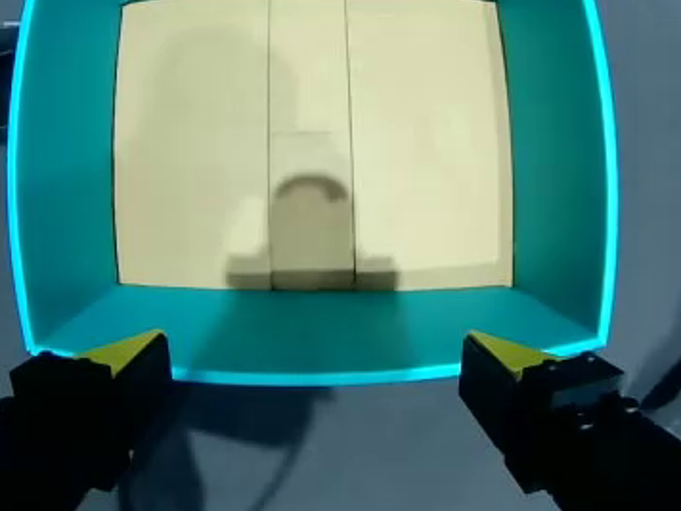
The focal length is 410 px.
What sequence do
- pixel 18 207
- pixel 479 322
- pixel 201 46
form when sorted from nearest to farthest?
1. pixel 18 207
2. pixel 479 322
3. pixel 201 46

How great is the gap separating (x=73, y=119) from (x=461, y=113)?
31.6cm

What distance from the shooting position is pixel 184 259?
32.9 centimetres

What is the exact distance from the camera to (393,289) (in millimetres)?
339

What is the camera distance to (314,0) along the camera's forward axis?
296mm

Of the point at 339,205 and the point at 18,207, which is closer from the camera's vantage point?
the point at 18,207

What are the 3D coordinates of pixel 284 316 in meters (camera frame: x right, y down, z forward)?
(-0.039, 0.044, 0.283)

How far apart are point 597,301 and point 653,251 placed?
23.8 cm

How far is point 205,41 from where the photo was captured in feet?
0.976

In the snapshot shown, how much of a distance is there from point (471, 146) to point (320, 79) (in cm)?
14.0

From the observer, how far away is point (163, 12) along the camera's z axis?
29.0cm

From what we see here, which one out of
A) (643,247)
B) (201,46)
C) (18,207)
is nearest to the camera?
(18,207)

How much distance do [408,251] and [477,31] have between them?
20.7 cm

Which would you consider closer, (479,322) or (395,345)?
(395,345)

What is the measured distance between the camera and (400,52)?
30.8 cm

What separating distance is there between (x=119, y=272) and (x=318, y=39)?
271mm

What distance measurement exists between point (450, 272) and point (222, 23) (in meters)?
0.292

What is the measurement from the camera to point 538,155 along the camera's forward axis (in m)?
0.283

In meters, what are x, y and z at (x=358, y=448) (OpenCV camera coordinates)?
(0.018, 0.194, 0.372)

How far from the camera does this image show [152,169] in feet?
1.036

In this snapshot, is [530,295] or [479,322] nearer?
[479,322]

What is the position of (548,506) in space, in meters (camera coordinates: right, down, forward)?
(0.269, 0.344, 0.410)

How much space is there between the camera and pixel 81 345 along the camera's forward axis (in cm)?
21.3
